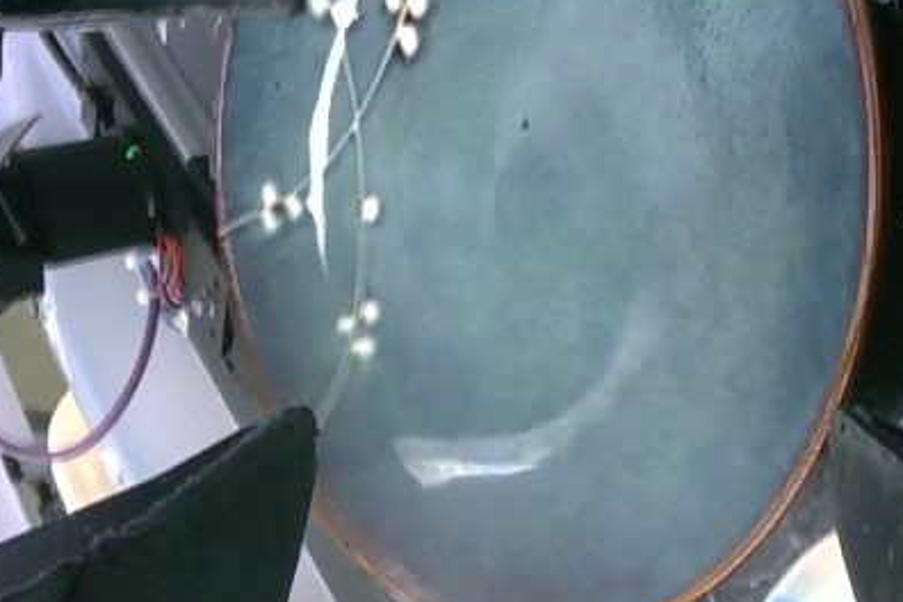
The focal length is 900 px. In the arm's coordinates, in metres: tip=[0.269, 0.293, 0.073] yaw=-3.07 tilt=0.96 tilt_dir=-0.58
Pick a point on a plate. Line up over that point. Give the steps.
Plate: pixel (550, 165)
Going straight down, the gripper lands at: (716, 365)
Gap right in the picture ≈ -0.057 m
Gap up in the picture ≈ 0.030 m
Picture right, in the arm's axes = (cos(yaw), sin(yaw)) = (cos(-3.07), sin(-3.07)) = (-0.997, -0.072)
Picture up, in the arm's axes = (-sin(yaw), cos(yaw)) = (0.072, -0.997)
Move = gap right × picture right + gap up × picture up = -0.057 × (-0.997, -0.072) + 0.030 × (0.072, -0.997) = (0.059, -0.026) m
Goal = tip + move = (0.269, 0.293) + (0.059, -0.026) = (0.328, 0.267) m
Length of the move = √(0.059² + (-0.026)²) = 0.064 m
Lined up to begin with (within 0.02 m)? 0.064 ≥ 0.02, so no
